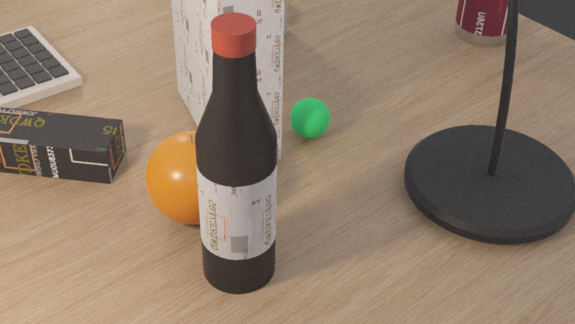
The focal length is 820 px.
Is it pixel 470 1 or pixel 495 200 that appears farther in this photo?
pixel 470 1

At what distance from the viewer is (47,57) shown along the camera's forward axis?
0.894 m

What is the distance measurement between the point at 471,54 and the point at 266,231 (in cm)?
43.3

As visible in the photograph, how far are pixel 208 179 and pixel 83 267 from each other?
16.1 cm

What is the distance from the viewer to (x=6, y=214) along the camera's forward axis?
0.726 meters

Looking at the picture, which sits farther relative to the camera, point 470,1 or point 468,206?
point 470,1

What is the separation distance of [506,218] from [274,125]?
0.225 metres

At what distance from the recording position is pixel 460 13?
0.962 meters

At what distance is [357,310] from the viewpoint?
25.59 inches

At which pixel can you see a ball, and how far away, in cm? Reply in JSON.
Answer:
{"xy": [310, 117], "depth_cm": 79.4}

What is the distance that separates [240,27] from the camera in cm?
53.2

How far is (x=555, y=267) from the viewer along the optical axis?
27.20 inches

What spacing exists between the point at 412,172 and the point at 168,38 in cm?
36.5

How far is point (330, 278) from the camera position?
67.6 cm

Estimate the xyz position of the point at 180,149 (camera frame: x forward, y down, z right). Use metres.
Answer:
(0.683, -0.010, -0.090)

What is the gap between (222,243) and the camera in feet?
2.053

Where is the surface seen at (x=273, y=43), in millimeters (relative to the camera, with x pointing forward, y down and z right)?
(706, -102, -12)

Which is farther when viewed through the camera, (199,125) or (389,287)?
(389,287)

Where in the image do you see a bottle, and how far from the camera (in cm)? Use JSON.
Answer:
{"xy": [236, 165], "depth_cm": 57.4}
